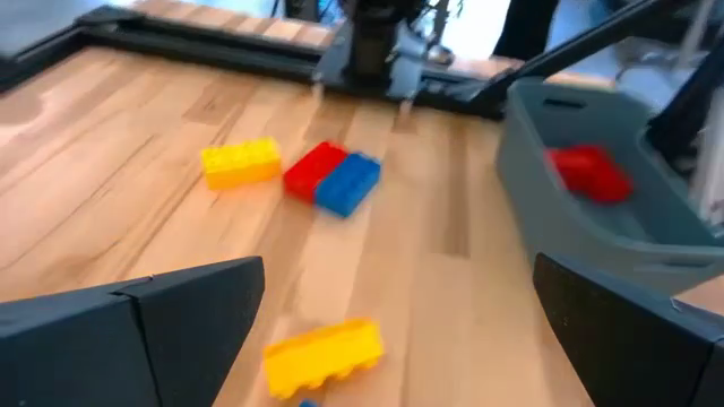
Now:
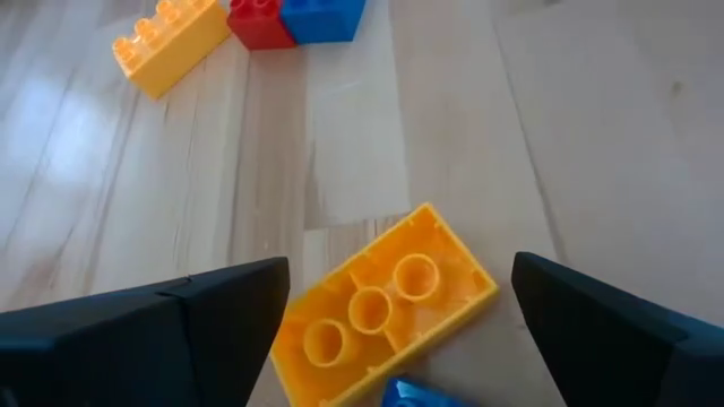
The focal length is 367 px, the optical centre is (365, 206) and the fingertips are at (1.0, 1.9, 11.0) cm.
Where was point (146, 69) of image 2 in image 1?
[218, 174]
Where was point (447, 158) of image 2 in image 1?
[371, 306]
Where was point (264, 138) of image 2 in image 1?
[273, 250]
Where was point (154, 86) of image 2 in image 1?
[216, 184]
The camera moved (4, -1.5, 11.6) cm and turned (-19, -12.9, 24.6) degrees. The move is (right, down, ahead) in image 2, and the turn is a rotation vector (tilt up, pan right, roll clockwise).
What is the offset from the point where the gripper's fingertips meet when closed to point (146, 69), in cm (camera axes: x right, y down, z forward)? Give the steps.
Same point in image 1: (218, 174)
Lens distortion: small
Without the rotation = (218, 174) rotated by (19, 12.9, -24.6) degrees = (274, 102)
Parallax in x = 274 − 146 = 128 px
Pixels from centre = 274 − 365 = -91 px
Depth = (focal length × move right − pixels from centre × move ahead) / parallax = (367 × 4 − (-91) × 11.6) / 128 = (1468 − (-1055.6)) / 128 = 2523.6 / 128 = 19.7 cm
Right of the camera ≈ -11.9 cm
Down from the camera ≈ -7.5 cm
From the fingertips = (right, down, depth) − fingertips = (-11.9, -7.5, 19.7) − (1.0, 1.9, 11.0) = (-12.9, -9.4, 8.7) cm
Between the fingers? no
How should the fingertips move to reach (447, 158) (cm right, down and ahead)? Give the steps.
Same point in image 1: (371, 306)
Lens distortion: small
Without the rotation = (371, 306) rotated by (19, 12.9, -24.6) degrees = (468, 157)
Parallax in x = 468 − 447 = 21 px
Pixels from centre = 468 − 365 = 103 px
Depth = (focal length × move right − pixels from centre × move ahead) / parallax = (367 × 4 − 103 × 11.6) / 21 = (1468 − 1194.8) / 21 = 273.2 / 21 = 13.0 cm
Right of the camera = (x − centre x) × depth / focal length = (447 − 365) × 13.0 / 367 = 2.9 cm
Down from the camera = (y − centre y) × depth / focal length = (158 − 206) × 13.0 / 367 = -1.7 cm
From the fingertips = (right, down, depth) − fingertips = (2.9, -1.7, 13.0) − (1.0, 1.9, 11.0) = (1.9, -3.6, 2.0) cm
Between the fingers? no
